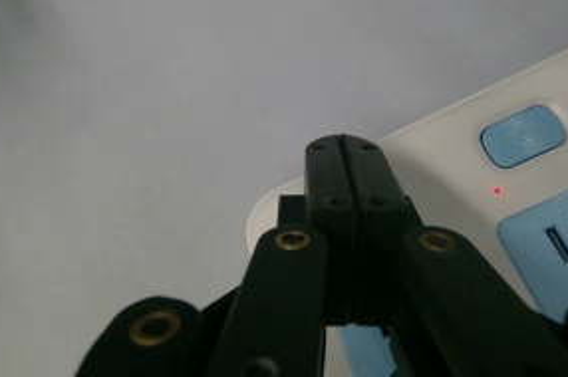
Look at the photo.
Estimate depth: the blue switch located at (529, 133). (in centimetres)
10.2 centimetres
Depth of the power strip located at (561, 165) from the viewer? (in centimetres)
9.8 centimetres
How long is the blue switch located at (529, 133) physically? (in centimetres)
1.8 centimetres
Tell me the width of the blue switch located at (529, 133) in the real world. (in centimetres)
1.1 centimetres
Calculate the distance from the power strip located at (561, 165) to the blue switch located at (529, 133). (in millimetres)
10 millimetres
